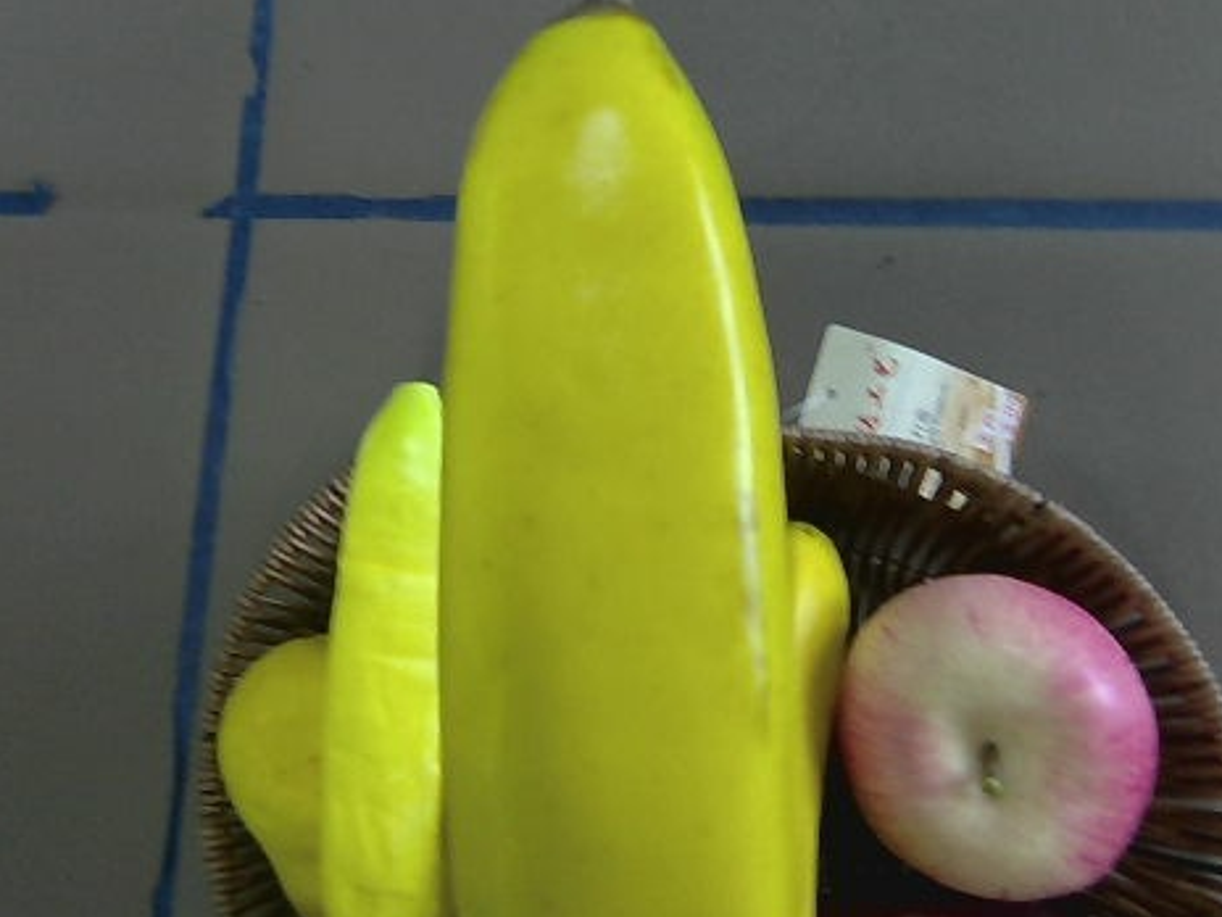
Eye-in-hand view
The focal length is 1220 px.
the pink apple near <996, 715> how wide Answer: around 7.8cm
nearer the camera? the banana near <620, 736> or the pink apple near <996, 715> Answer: the banana
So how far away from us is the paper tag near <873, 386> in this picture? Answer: around 38.3cm
